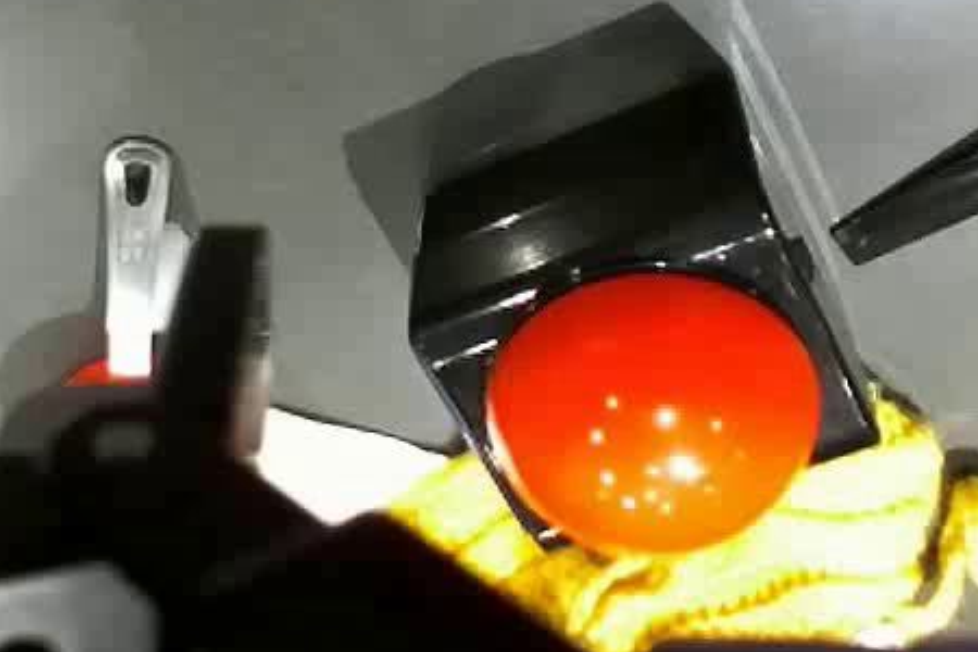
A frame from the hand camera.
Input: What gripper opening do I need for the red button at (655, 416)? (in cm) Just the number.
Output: 8.9
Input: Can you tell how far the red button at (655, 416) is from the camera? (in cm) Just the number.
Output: 41.8
